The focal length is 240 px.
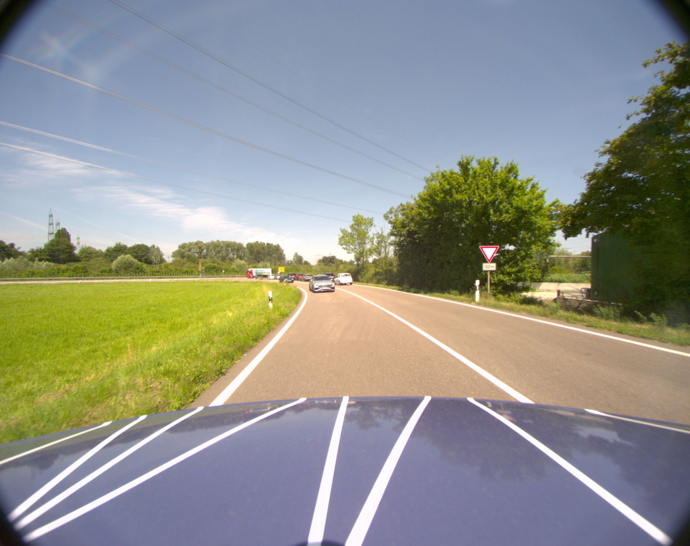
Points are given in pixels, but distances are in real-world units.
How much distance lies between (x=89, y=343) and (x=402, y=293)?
16228 mm

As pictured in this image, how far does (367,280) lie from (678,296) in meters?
27.7

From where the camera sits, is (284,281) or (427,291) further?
(284,281)

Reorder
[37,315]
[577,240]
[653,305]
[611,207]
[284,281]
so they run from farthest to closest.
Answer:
1. [284,281]
2. [37,315]
3. [577,240]
4. [611,207]
5. [653,305]

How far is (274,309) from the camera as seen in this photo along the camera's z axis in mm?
9405

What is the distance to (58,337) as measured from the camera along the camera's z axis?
10.5 m

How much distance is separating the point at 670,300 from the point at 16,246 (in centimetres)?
13684

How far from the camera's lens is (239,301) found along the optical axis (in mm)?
22871

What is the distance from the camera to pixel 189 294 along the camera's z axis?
97.0ft

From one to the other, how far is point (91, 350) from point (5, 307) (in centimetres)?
1978

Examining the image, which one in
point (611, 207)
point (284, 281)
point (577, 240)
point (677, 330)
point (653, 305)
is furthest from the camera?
point (284, 281)

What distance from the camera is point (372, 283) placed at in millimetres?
31752

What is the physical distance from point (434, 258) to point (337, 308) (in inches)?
382

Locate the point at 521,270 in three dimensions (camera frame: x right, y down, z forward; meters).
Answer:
(8.32, -0.24, 11.53)

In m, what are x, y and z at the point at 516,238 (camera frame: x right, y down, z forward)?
(8.22, -1.78, 11.72)

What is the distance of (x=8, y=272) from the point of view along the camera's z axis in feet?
198

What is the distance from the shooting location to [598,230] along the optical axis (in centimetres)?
786

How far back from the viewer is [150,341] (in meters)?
9.75

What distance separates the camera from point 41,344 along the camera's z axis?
9.59 metres

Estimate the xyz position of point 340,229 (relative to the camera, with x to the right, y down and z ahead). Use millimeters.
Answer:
(-912, -7424, 38871)

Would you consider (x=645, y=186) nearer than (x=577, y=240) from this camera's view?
Yes

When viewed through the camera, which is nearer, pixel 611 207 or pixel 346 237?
pixel 611 207

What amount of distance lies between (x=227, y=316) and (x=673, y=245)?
1837 centimetres
